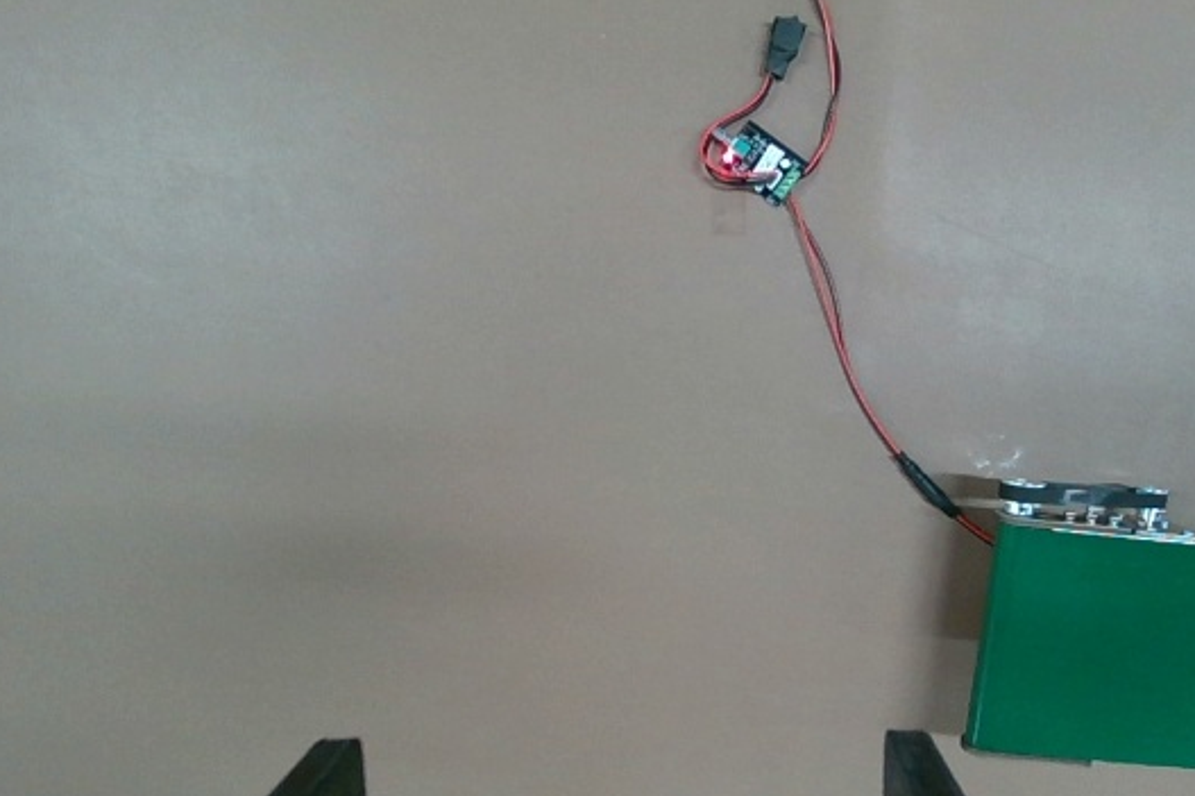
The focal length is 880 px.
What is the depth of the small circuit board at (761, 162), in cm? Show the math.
Actual span ≈ 5.2 cm
Edge pixels: (729, 139), (793, 185)
Span in pixels = sqrt((793 - 729)^2 + (185 - 139)^2) = 79 px
Depth = focal length * actual span / span in pixels = 880 * 5.2 / 79 = 57.9 cm
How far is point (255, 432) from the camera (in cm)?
60.0
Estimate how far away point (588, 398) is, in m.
0.602
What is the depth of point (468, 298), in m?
0.593
